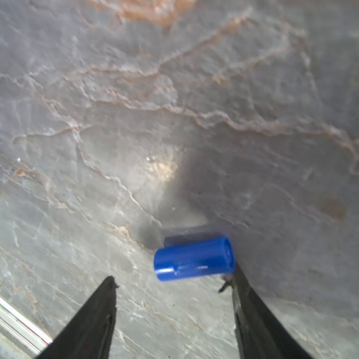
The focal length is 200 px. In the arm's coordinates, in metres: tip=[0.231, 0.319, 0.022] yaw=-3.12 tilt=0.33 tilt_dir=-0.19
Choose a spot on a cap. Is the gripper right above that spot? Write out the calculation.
Cap: at (194, 260)
Spot straight below the gripper: (172, 287)
Gap right in the picture ≈ 0.009 m
Gap up in the picture ≈ 0.017 m
Picture right, in the arm's axes = (cos(yaw), sin(yaw)) = (cos(-3.12), sin(-3.12)) = (-1.000, -0.022)
Picture up, in the arm's axes = (-sin(yaw), cos(yaw)) = (0.022, -1.000)
Move = gap right × picture right + gap up × picture up = 0.009 × (-1.000, -0.022) + 0.017 × (0.022, -1.000) = (-0.009, -0.017) m
Target = tip + move = (0.231, 0.319) + (-0.009, -0.017) = (0.222, 0.302) m
Length of the move = √((-0.009)² + (-0.017)²) = 0.019 m
Lined up (within 0.02 m)? 0.019 < 0.02, so yes
